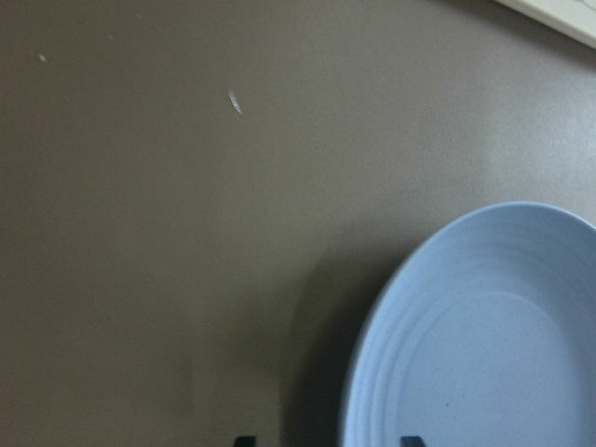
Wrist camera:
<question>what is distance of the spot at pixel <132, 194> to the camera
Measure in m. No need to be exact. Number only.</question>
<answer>0.19</answer>
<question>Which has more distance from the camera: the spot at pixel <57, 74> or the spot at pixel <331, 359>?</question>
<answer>spot at pixel <331, 359></answer>
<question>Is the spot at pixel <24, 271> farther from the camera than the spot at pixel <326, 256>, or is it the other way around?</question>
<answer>spot at pixel <326, 256></answer>
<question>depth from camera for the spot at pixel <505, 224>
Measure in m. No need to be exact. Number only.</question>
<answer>0.23</answer>
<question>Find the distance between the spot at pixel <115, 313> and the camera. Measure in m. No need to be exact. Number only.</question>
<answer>0.18</answer>
